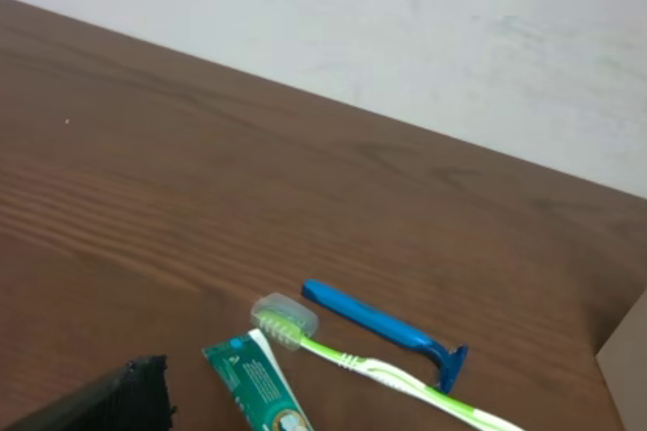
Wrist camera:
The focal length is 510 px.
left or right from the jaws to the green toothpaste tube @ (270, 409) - Left
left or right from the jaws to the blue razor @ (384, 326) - Left
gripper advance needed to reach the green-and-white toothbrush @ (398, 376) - 0.147 m
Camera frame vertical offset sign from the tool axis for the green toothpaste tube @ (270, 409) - Down
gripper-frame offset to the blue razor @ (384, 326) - 0.010 m left, then 0.140 m down, then 0.180 m forward
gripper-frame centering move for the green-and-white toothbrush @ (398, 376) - 0.001 m left, then 0.148 m down
